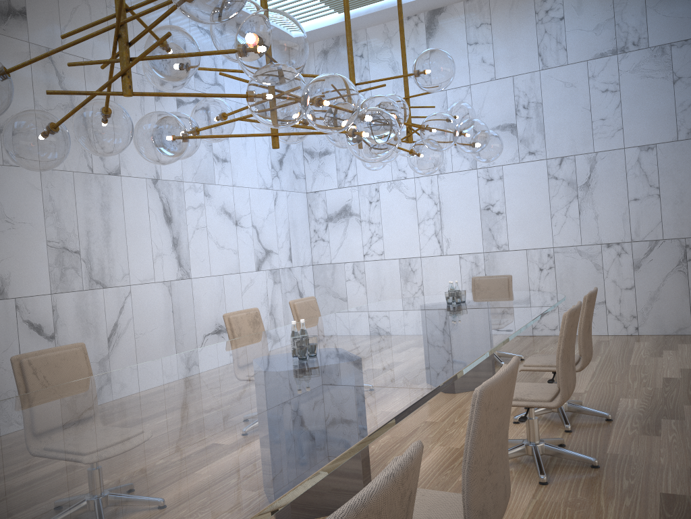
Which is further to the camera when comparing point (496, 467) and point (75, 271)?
point (75, 271)

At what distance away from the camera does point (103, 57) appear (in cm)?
672

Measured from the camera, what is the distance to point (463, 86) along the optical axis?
29.4 ft

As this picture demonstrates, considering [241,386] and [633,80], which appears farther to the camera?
[633,80]

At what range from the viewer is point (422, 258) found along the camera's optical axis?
9.40 meters

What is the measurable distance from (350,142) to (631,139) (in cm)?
626

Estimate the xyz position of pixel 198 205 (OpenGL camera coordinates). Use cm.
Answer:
(-194, 71, -793)

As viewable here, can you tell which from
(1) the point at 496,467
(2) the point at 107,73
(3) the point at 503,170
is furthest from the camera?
(3) the point at 503,170

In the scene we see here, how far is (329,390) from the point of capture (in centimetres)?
259

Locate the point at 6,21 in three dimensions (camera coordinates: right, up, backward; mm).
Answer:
(-3250, 2273, -5735)

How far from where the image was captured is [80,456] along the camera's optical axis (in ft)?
6.40

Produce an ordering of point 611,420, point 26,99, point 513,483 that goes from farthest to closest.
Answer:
point 26,99
point 611,420
point 513,483

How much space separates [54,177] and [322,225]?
4881 millimetres

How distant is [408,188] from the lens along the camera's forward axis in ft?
31.0

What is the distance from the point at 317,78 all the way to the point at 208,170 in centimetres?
561

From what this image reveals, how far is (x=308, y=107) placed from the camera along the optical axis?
111 inches

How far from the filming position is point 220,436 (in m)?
2.05

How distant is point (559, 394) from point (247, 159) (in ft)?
20.9

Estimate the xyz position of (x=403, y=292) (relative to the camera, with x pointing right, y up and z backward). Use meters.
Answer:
(0.93, -0.53, -9.58)

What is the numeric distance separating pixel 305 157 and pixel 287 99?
7.82m

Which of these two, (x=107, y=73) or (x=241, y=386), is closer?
(x=241, y=386)

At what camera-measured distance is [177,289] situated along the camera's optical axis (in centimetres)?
749

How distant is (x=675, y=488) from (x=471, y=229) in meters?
6.00
